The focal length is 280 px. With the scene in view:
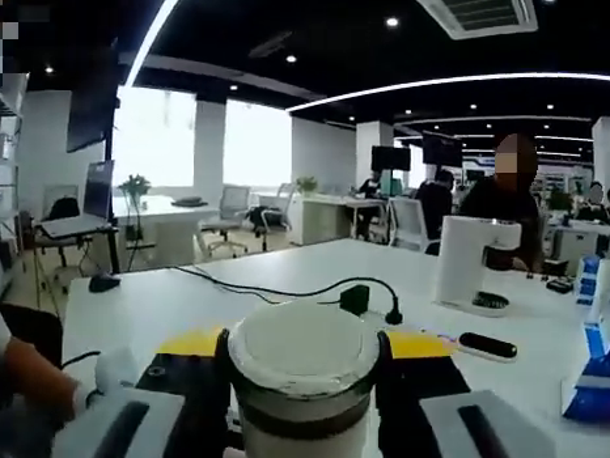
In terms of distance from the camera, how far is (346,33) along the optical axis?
2.839 meters

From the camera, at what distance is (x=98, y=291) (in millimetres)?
546

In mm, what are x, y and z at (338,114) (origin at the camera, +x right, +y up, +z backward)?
(782, 2629, -5947)

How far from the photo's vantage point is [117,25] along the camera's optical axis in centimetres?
203.9

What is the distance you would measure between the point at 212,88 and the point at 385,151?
3.418 metres

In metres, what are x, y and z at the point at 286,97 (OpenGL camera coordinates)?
(-0.403, 2.830, -5.468)

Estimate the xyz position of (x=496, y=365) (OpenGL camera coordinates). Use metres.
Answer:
(0.320, -0.237, -0.338)

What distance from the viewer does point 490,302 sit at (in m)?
0.554

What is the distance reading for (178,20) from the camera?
2.393 m

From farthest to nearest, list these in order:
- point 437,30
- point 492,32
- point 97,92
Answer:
point 437,30 > point 492,32 > point 97,92

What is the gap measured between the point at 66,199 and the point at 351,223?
13.303 feet

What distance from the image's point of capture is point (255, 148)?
18.178ft

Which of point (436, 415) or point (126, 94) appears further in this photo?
point (126, 94)

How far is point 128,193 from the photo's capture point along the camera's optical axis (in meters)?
2.668

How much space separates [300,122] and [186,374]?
6294 millimetres

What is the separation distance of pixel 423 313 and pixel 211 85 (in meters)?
5.297

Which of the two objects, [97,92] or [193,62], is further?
[193,62]

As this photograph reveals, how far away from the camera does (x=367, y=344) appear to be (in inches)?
3.62

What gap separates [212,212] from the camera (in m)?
2.498

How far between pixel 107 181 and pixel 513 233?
1292 mm

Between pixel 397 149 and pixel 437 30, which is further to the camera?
pixel 397 149

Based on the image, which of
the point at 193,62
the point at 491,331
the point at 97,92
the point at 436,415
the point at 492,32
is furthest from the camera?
the point at 193,62

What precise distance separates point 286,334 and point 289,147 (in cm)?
617.4
